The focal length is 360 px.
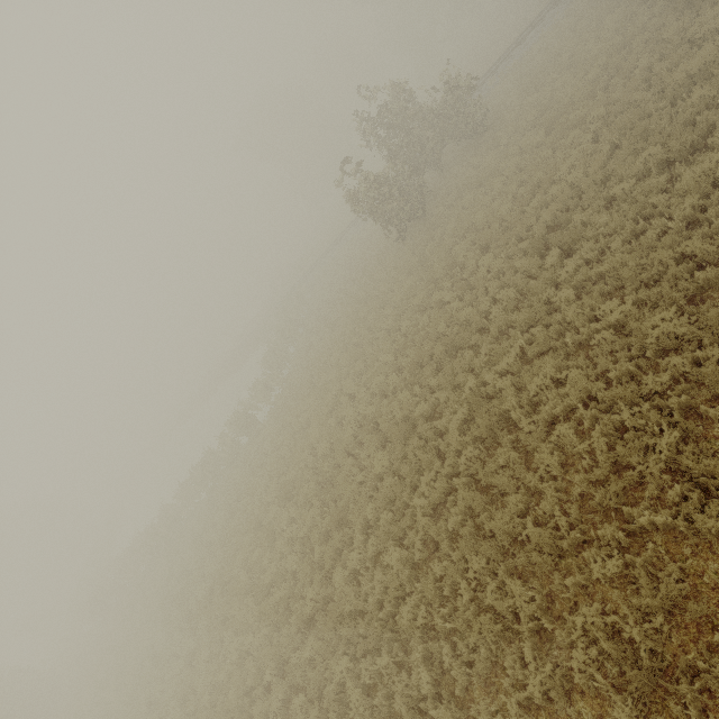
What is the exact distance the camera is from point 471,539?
7785mm

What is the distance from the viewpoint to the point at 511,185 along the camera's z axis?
1488 cm

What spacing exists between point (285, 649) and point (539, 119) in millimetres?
23013

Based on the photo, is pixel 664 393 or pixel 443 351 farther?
pixel 443 351

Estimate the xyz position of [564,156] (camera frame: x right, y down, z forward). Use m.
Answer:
(7.56, -7.48, 13.26)

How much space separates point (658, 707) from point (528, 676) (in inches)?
64.3

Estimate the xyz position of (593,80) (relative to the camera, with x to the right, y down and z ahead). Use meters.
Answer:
(9.82, -11.71, 15.08)

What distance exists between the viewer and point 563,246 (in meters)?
10.7

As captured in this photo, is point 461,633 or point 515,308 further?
point 515,308

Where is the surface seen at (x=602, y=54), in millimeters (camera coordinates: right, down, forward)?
(10207, -12799, 15086)

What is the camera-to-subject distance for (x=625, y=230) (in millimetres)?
9031

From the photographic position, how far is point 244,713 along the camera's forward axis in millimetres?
9539

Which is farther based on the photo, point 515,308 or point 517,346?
point 515,308

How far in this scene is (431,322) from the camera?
13289mm

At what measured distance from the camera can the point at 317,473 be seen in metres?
15.1

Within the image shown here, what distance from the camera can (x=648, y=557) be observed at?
548 cm

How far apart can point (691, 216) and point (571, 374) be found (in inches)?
181

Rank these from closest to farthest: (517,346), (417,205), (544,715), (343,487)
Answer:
(544,715) < (517,346) < (343,487) < (417,205)

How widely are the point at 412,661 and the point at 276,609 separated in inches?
237

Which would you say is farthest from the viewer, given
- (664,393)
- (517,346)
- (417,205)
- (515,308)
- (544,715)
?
(417,205)

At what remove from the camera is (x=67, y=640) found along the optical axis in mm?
30203

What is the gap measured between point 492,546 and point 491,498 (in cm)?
118
